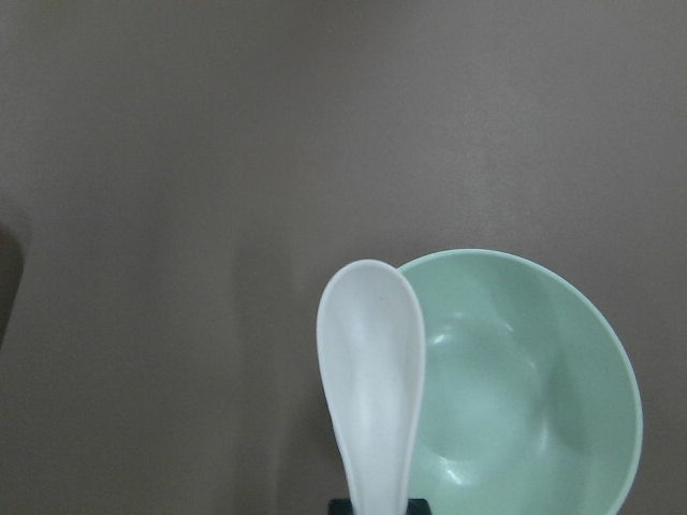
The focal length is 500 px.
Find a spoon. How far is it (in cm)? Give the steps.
Pixel: (369, 377)
Edge pixels: (325, 389), (423, 386)
Size in pixels = sqrt((423 - 325)^2 + (389 - 386)^2) = 98 px
Actual size: about 3.4 cm
Depth = focal length * actual size / size in pixels = 500 * 3.4 / 98 = 17.3 cm
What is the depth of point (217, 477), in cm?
24.8
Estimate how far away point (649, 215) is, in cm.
31.5
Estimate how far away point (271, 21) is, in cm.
36.4
